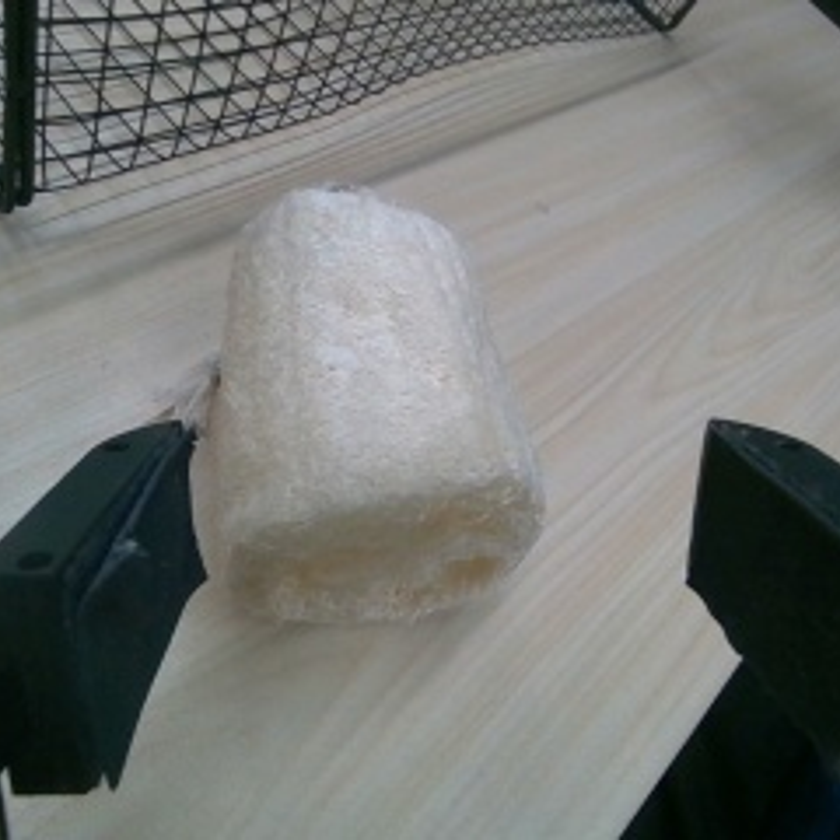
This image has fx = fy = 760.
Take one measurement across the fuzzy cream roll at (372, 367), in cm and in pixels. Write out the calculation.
Physical size: about 9.0 cm
Endpoints: (372, 194), (372, 617)
Size in the image = 617 - 194 = 423 px
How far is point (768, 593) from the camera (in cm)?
8.4
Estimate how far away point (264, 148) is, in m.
0.242
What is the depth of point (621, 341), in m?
0.264
